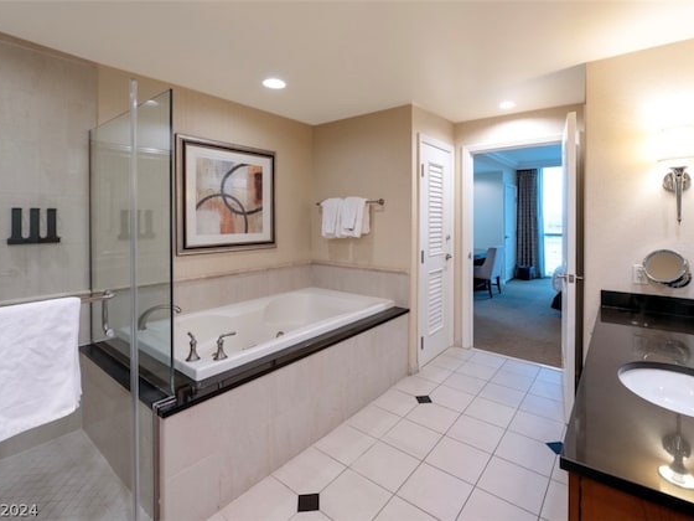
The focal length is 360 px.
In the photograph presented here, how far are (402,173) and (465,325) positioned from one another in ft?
5.66

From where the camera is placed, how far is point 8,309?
4.54ft

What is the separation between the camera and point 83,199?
2.24 meters

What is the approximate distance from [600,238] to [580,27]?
1.14 meters

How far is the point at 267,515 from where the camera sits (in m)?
1.70

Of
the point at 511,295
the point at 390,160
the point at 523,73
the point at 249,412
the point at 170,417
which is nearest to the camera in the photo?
the point at 170,417

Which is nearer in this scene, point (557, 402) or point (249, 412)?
point (249, 412)

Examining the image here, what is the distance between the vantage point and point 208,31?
6.34ft

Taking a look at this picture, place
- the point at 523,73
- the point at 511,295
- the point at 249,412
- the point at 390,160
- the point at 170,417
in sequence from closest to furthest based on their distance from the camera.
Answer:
the point at 170,417 → the point at 249,412 → the point at 523,73 → the point at 390,160 → the point at 511,295

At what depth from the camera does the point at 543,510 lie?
5.41 ft

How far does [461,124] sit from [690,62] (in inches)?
72.5

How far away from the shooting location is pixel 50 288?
2.11m

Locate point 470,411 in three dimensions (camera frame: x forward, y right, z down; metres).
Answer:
(2.53, 0.87, 1.06)

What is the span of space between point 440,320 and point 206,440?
2410 mm

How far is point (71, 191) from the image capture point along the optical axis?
2184 mm

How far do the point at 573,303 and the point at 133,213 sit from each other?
248 cm

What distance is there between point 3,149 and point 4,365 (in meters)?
1.18

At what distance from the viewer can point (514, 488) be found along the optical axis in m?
1.80

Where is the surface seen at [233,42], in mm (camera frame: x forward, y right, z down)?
(2041, -625, -1205)

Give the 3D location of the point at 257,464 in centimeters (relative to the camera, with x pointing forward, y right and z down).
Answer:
(190, -46, 105)

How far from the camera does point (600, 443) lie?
0.82 metres

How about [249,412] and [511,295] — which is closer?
[249,412]
